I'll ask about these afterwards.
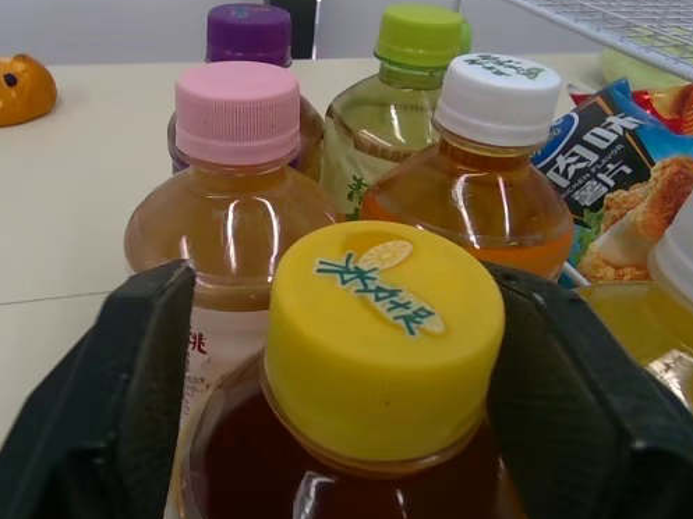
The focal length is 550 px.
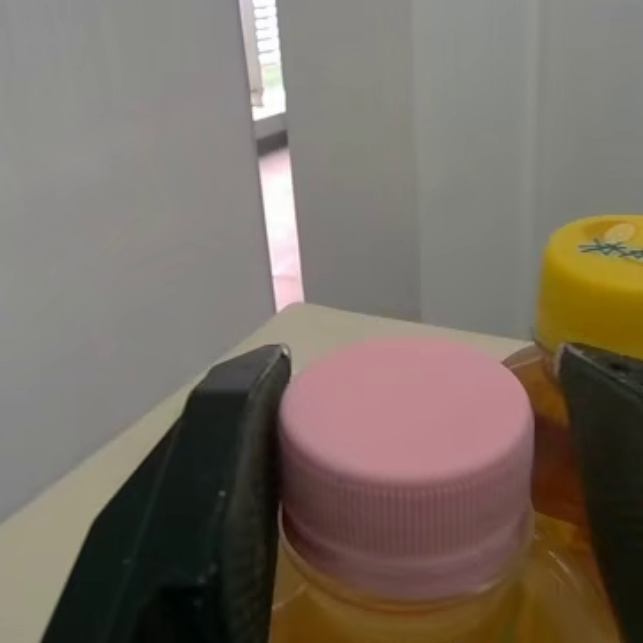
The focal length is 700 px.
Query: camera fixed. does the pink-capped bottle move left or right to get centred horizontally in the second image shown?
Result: left
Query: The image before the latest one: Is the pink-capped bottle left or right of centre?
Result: left
